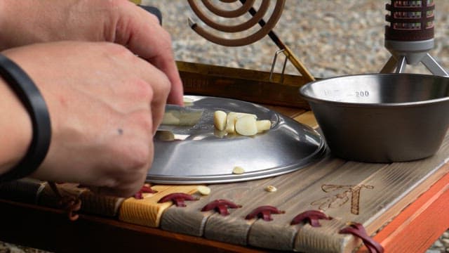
Operator: Would you say the surface at (414,203) or the surface at (130,66) is farther from the camera?
Robot: the surface at (414,203)
Operator: If you measured straight from the stainless steel plate seen at (231,150) to the surface at (182,205) with a ruler, what would you get, in millimetres?
Robot: 103 millimetres
Operator: What distance is the stainless steel plate from the camera at, in millimetres?
Robot: 1157 millimetres
Operator: What distance separates the surface at (182,205) from the camera, in millimetres?
Robot: 1073 millimetres
Operator: Please tell me the depth of the surface at (67,194) as seen from the camera. I need it in millimetres.
Robot: 1120 millimetres
